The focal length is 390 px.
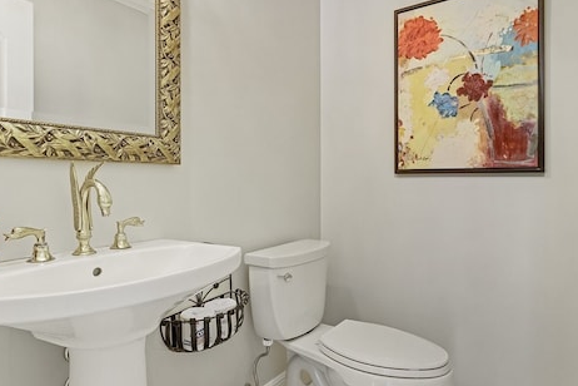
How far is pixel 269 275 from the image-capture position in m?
1.56

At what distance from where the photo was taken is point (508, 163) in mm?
1616

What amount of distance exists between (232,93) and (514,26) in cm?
120

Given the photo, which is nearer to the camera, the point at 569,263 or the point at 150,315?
the point at 150,315

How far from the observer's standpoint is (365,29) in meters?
1.98

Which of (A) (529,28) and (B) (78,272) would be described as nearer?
(B) (78,272)

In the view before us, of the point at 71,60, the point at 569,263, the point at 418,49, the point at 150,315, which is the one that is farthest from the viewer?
the point at 418,49

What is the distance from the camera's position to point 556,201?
5.06 feet

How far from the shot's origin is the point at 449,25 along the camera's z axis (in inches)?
68.3

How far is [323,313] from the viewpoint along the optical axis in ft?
6.47

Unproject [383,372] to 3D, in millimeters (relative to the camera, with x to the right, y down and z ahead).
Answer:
(313, 594, 1329)

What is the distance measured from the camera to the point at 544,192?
156 cm

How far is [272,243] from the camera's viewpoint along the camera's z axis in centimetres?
181

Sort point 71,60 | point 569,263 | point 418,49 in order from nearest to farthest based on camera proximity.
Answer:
point 71,60 < point 569,263 < point 418,49

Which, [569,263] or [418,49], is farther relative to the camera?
[418,49]

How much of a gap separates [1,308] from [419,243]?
164 centimetres

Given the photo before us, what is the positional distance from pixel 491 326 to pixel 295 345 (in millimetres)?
845

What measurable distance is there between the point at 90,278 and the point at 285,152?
43.3 inches

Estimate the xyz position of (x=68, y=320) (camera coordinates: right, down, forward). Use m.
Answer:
(-0.41, 0.24, 0.74)

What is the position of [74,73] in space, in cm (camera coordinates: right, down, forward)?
(-63, -35, 111)

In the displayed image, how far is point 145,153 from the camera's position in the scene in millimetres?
1255

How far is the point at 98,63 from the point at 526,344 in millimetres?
1916

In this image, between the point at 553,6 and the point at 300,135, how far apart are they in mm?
1182
